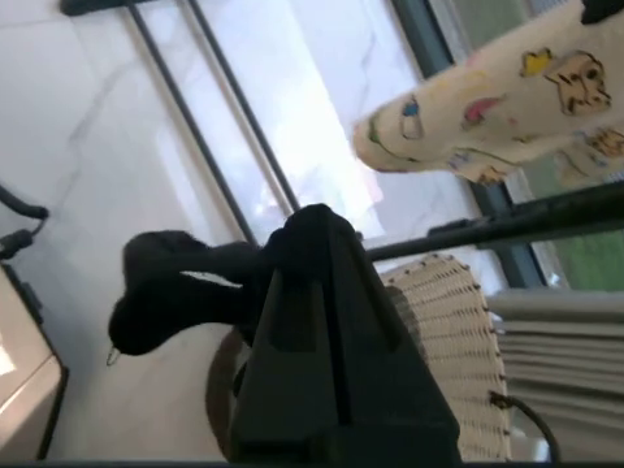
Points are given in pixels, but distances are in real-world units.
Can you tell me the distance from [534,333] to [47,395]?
1.110 metres

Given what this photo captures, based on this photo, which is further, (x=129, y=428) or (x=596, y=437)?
(x=596, y=437)

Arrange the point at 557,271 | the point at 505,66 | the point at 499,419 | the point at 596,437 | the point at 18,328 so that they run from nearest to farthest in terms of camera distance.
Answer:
the point at 505,66
the point at 18,328
the point at 499,419
the point at 596,437
the point at 557,271

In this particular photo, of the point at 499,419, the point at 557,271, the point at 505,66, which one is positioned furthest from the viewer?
the point at 557,271

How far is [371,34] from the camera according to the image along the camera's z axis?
123.1 cm

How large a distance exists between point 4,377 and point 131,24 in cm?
74.6

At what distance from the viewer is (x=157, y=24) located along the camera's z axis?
91.5cm

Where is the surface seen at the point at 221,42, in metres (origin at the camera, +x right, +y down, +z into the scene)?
(-0.214, -0.456, 0.986)

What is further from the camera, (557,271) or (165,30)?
(557,271)

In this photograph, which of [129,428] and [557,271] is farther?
[557,271]

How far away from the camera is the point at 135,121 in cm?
86.0

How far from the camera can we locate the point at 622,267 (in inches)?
45.51

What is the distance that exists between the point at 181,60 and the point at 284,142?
0.299m

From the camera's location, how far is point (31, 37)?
2.557 feet

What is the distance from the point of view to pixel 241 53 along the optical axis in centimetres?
100.8

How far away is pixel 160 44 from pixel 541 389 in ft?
4.219

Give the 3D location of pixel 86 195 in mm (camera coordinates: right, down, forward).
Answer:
(-439, -75, 791)

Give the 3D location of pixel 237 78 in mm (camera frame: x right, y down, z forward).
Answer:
(-178, -371, 993)

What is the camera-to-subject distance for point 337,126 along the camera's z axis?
3.688 feet

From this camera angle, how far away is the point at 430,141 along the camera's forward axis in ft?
1.306

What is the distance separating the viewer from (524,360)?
116.4 cm

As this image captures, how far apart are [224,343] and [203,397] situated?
114 millimetres

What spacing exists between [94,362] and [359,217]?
69.8cm
